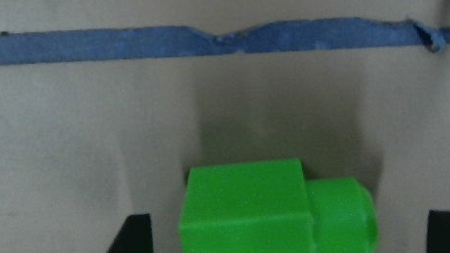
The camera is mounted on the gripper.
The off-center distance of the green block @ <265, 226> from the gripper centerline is 8 millimetres left.
